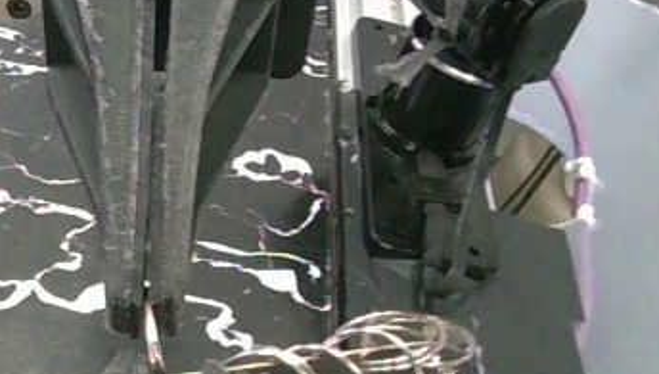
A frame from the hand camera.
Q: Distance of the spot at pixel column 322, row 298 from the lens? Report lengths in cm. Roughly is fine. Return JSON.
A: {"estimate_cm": 39}
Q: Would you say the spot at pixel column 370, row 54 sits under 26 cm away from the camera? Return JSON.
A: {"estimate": false}
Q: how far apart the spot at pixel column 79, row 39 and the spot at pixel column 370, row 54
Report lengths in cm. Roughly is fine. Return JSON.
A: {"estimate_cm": 39}
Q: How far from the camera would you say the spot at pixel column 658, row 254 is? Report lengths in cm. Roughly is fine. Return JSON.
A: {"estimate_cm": 50}
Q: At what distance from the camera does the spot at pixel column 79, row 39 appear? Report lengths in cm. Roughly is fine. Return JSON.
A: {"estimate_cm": 15}
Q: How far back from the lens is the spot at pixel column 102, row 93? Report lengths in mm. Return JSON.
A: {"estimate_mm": 136}
